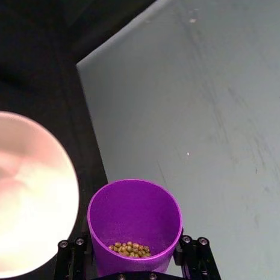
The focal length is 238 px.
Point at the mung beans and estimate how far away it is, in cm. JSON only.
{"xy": [130, 249], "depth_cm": 15.7}
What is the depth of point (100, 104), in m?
0.834
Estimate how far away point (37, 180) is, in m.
0.262
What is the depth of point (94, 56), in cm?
85.9
